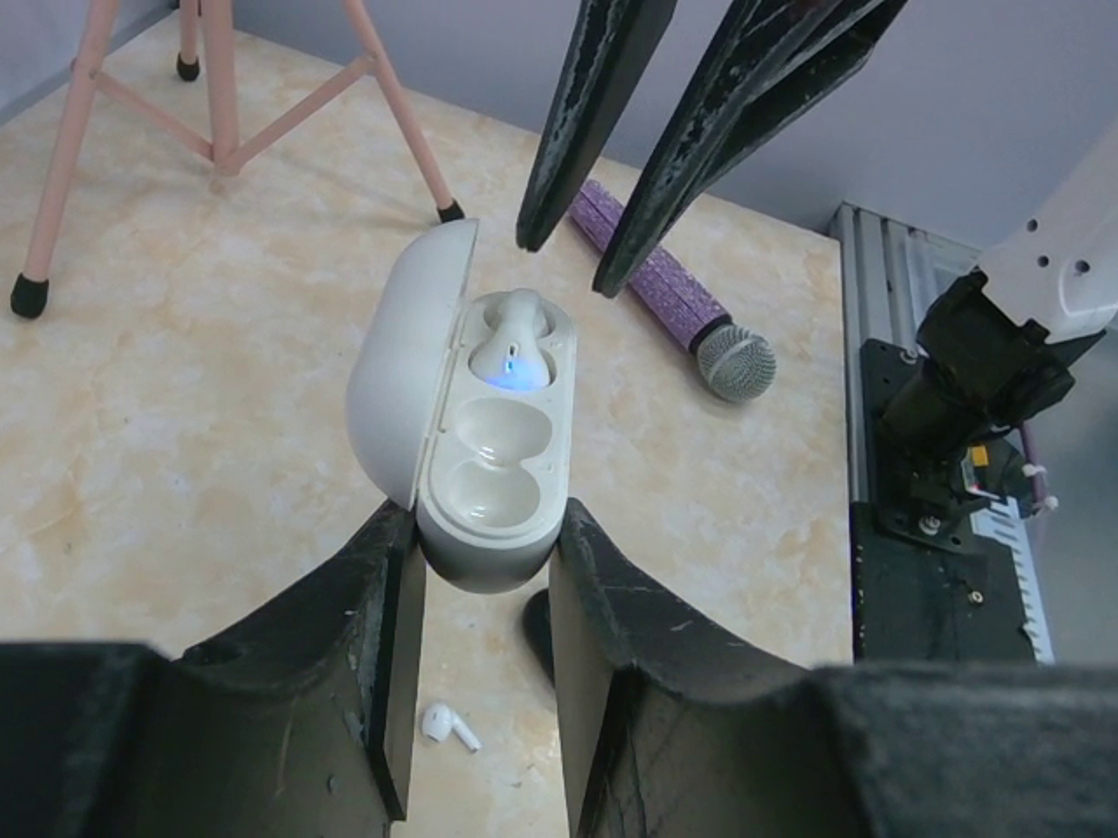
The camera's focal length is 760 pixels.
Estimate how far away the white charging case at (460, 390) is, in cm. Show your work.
Actual span: about 6.4 cm
Opposite edges: (449, 580), (470, 221)
Span in the image = sqrt((470 - 449)^2 + (580 - 221)^2) = 360 px
Depth = focal length * actual span / span in the image = 760 * 6.4 / 360 = 13.5 cm
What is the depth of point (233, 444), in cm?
45.6
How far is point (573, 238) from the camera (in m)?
0.652
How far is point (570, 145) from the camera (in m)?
0.128
